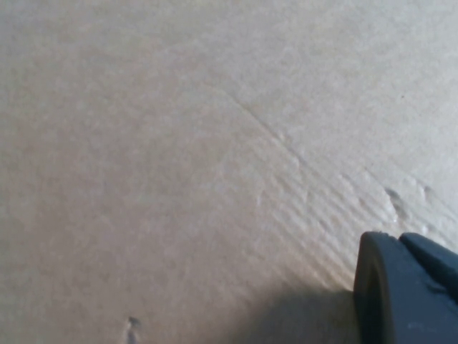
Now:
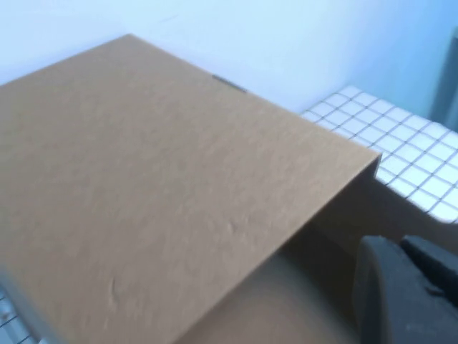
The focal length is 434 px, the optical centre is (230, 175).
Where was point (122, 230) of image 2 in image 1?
[169, 228]
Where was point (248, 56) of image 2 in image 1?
out of view
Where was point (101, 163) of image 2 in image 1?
[93, 37]
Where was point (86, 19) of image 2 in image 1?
out of view
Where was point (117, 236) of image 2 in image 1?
[159, 244]
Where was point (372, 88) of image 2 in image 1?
out of view
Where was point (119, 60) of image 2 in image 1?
out of view
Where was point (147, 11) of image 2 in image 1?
out of view
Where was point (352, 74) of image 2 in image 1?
out of view
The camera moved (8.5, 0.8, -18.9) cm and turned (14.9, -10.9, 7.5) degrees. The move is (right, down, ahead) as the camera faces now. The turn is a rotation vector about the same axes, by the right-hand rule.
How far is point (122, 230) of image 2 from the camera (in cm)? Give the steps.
Same point in image 1: (169, 228)
Lens distortion: small
Without the rotation = (169, 228) rotated by (-14.9, 10.9, -7.5) degrees = (267, 351)
Shift in x = 267 - 122 = 145 px
Pixels from centre = 267 - 230 = 37 px
Depth = (focal length * move right - pixels from centre * move ahead) / shift = (434 * 8.5 - 37 * (-18.9)) / 145 = (3689 - (-699.3)) / 145 = 4388.3 / 145 = 30.3 cm
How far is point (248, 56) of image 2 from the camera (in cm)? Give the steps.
Same point in image 1: out of view, so can't triangulate
Depth by eye ≈ 64.7 cm
